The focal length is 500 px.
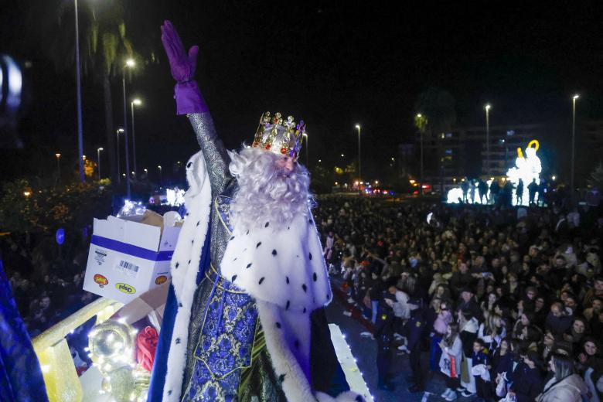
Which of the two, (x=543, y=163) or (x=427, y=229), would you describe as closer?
(x=427, y=229)

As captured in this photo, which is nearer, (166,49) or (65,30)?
(166,49)

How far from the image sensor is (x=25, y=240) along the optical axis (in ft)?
63.8

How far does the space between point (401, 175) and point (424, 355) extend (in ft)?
234

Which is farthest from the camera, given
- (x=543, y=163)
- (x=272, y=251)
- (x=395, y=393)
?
(x=543, y=163)

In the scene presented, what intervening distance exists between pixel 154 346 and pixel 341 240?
48.4 ft

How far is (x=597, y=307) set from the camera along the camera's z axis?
22.5ft

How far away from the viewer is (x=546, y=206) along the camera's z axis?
20719 mm

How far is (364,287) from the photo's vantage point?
41.0 ft

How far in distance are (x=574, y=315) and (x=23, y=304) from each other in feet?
30.6

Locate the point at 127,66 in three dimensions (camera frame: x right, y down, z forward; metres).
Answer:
(-8.26, -6.38, 23.97)

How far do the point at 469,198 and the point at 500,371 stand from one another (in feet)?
81.4

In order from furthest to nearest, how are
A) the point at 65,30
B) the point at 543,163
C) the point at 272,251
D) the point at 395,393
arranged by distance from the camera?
the point at 543,163
the point at 65,30
the point at 395,393
the point at 272,251

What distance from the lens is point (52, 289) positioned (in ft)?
35.2

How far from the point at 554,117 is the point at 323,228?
57.3 metres

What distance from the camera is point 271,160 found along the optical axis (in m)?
2.89

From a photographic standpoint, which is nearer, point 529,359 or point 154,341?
point 154,341

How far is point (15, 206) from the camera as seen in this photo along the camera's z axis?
1883cm

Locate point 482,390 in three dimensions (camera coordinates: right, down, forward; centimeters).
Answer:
(262, 276, 731)

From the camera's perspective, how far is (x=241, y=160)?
293 centimetres

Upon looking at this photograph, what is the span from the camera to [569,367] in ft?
17.6

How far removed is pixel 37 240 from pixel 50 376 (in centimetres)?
1860

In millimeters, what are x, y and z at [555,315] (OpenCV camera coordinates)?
(3511, 1576, 6961)
